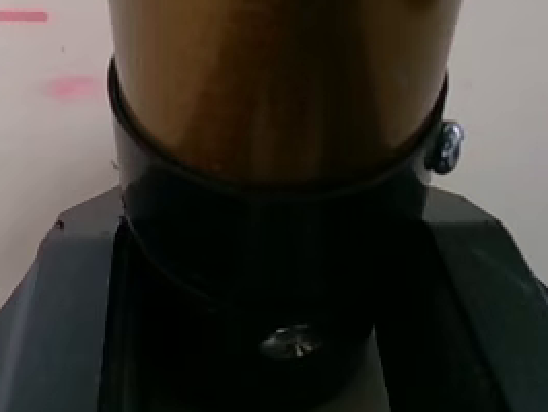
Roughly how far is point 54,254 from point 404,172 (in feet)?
0.10

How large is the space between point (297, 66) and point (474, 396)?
3.0 cm

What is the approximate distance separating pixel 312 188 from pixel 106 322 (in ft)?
0.07

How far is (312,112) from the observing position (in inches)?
2.37

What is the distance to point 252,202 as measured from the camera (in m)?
0.07

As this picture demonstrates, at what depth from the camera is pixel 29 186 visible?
0.333 feet

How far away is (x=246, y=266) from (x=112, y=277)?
0.038 feet

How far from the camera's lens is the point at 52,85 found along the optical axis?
0.371 ft

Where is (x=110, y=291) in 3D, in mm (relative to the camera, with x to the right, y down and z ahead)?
(-14, 7, 70)

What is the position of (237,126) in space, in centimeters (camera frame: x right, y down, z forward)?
(-0.3, -0.6, 6.1)

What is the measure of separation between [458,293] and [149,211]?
27 mm

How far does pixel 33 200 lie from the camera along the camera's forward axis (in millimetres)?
100

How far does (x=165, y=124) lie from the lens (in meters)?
0.06

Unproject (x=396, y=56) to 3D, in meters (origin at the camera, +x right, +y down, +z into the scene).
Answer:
(0.009, -0.011, 0.060)

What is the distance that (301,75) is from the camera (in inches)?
2.28

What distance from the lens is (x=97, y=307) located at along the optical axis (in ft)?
0.22

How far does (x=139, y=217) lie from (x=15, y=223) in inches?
1.21

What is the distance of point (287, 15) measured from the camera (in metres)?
0.06
